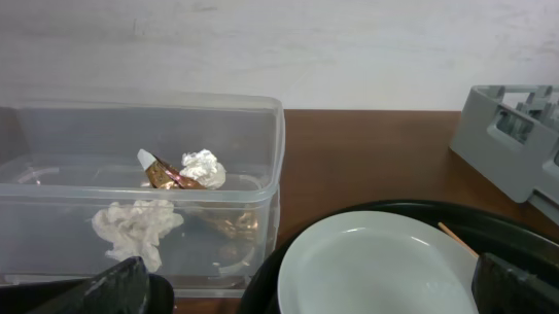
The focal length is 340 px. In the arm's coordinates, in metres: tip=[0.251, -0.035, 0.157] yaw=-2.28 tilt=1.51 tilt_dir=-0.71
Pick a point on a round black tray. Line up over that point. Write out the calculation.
Round black tray: pixel (496, 236)
Going straight down, the gripper lands: below the image
Offset right in the image: about 0.214 m
Offset up in the image: about 0.205 m
Image right, in the arm's axes = (cos(yaw), sin(yaw)) = (cos(-2.28), sin(-2.28)) = (-0.651, -0.759)
Image up, in the arm's axes = (-sin(yaw), cos(yaw)) = (0.759, -0.651)
Move = offset right * image right + offset up * image up = 0.214 * (-0.651, -0.759) + 0.205 * (0.759, -0.651) = (0.016, -0.296) m
Target = tip + move = (0.251, -0.035) + (0.016, -0.296) = (0.267, -0.331) m
Length of the move = sqrt(0.016^2 + (-0.296)^2) = 0.296 m
Already lined up (within 0.02 m)? 0.296 >= 0.02, so no
